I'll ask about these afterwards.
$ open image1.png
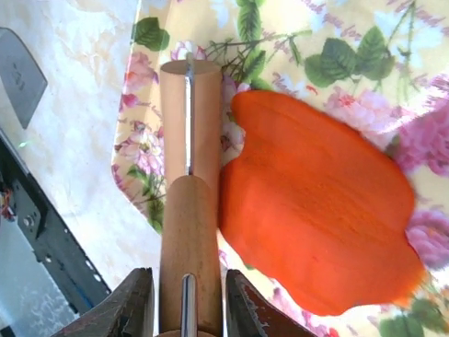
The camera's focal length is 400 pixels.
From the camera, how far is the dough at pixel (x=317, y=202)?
19.3 cm
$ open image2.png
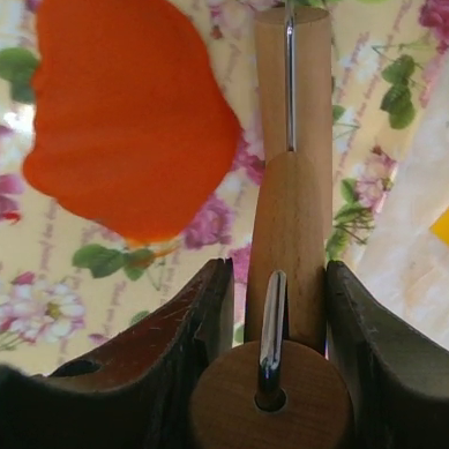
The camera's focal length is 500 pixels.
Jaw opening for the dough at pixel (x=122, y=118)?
8.9 cm
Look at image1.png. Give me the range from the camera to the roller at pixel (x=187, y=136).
19.9 cm
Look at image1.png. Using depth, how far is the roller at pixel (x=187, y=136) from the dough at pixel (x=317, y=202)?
7.1 cm
